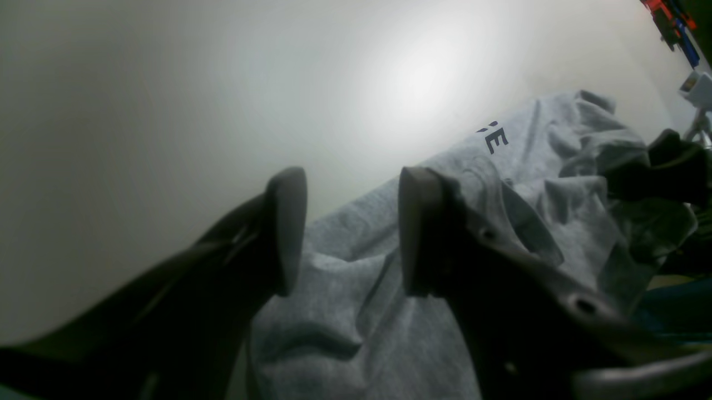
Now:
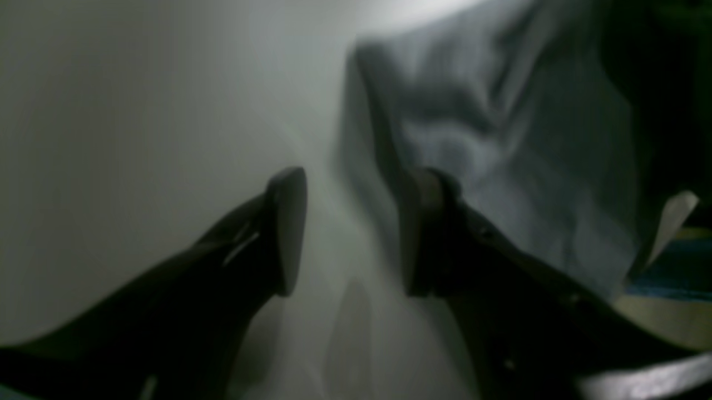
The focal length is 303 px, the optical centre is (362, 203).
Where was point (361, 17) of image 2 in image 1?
[347, 180]
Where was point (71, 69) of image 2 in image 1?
[141, 257]
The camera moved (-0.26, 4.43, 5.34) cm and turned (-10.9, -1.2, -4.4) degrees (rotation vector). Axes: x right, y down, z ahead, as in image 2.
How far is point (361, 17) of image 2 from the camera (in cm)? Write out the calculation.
Same point in image 1: (347, 180)
Lens distortion: small
Without the rotation = (347, 180) rotated by (10.9, 1.2, 4.4) degrees = (357, 120)
Shift in y = 120 − 17 = 103 px
Pixels from centre = 120 − 203 = -83 px
Depth = (focal length × move down − pixels from centre × move ahead) ÷ shift = (303 × 4.43 − (-83) × 5.34) ÷ 103 = (1342.29 − (-443.22)) ÷ 103 = 1785.51 ÷ 103 = 17.3 cm
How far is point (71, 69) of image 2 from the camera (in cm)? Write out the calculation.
Same point in image 1: (141, 257)
Lens distortion: small
Without the rotation = (141, 257) rotated by (10.9, 1.2, 4.4) degrees = (152, 182)
Shift in y = 182 − 69 = 113 px
Pixels from centre = 182 − 203 = -21 px
Depth = (focal length × move down − pixels from centre × move ahead) ÷ shift = (303 × 4.43 − (-21) × 5.34) ÷ 113 = (1342.29 − (-112.14)) ÷ 113 = 1454.43 ÷ 113 = 12.9 cm
